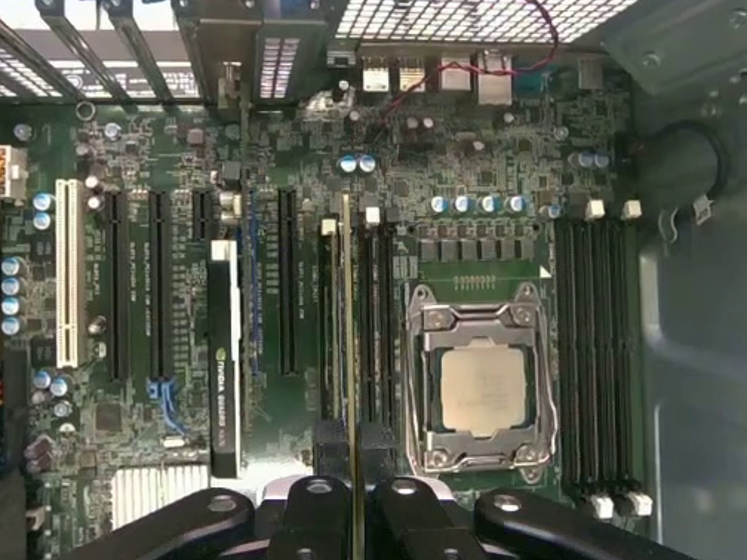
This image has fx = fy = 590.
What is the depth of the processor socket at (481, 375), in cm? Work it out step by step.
Actual span ≈ 8.2 cm
Edge pixels: (481, 304), (481, 468)
Apparent span = 468 - 304 = 164 px
Distance = focal length × actual span / apparent span = 590 × 8.2 / 164 = 29.5 cm
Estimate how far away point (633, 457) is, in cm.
30.3
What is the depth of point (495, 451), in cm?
29.2
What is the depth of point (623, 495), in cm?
29.0
